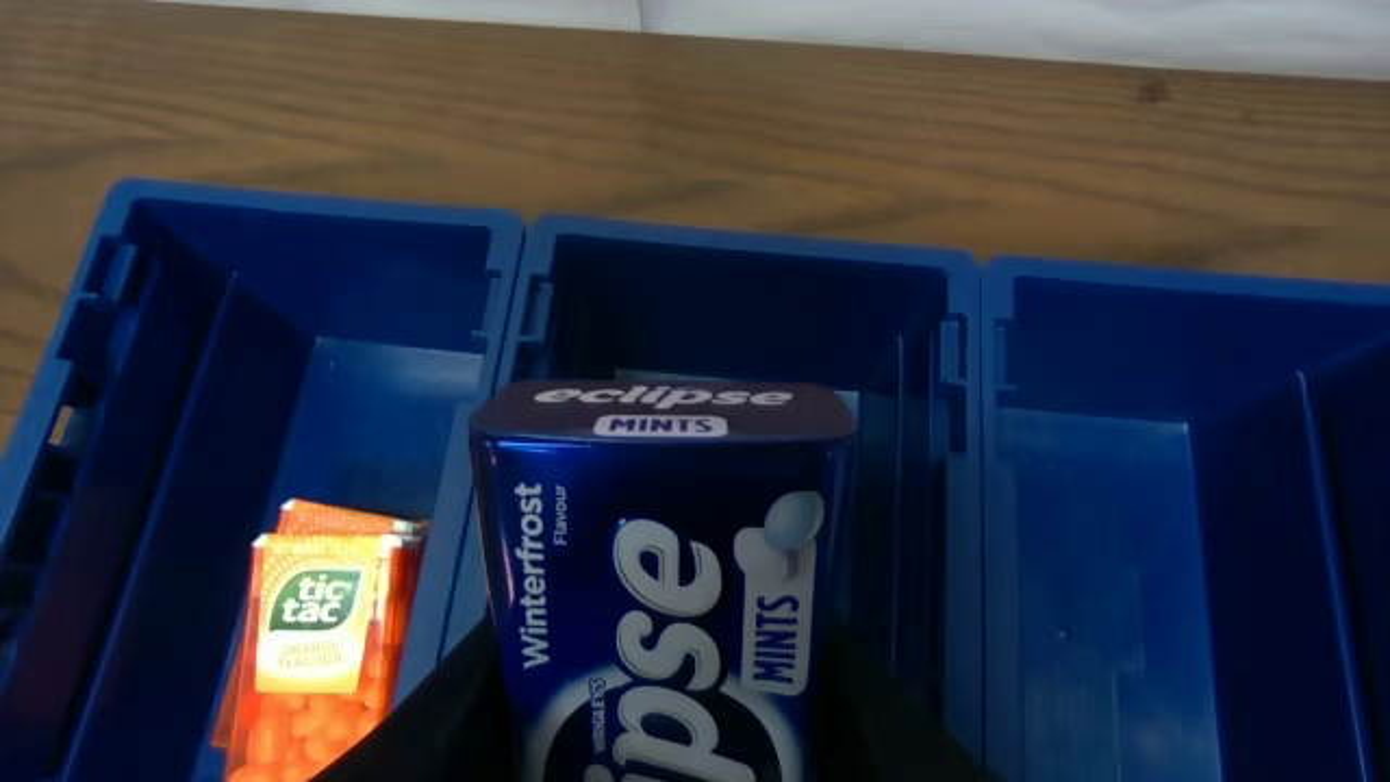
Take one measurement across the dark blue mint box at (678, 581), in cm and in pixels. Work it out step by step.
Actual size ≈ 3.3 cm
Edge pixels: (489, 581), (826, 581)
Size in the image = 826 - 489 = 337 px
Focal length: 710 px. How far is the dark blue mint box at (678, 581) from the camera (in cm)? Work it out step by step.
Depth = focal length · actual size / size in the image = 710 · 3.3 / 337 = 7.0 cm
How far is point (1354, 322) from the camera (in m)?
0.153
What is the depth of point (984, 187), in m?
0.254
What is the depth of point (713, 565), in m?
0.066
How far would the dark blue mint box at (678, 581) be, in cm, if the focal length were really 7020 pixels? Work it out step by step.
Depth = focal length · actual size / size in the image = 7020 · 3.3 / 337 = 68.7 cm
